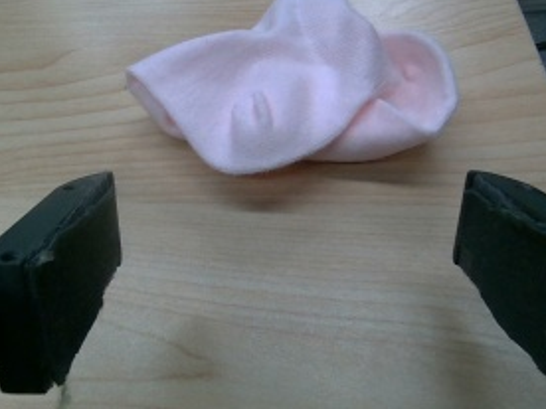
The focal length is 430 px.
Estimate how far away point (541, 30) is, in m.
1.155
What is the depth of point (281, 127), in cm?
12.8
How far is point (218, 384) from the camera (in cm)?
10.6
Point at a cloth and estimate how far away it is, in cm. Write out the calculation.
Position in the image: (313, 87)
Edge pixels: (190, 144), (422, 34)
Apparent size = sqrt((422 - 190)^2 + (144 - 34)^2) = 257 px
Physical size ≈ 8.7 cm
Distance from the camera = focal length * physical size / apparent size = 430 * 8.7 / 257 = 14.6 cm
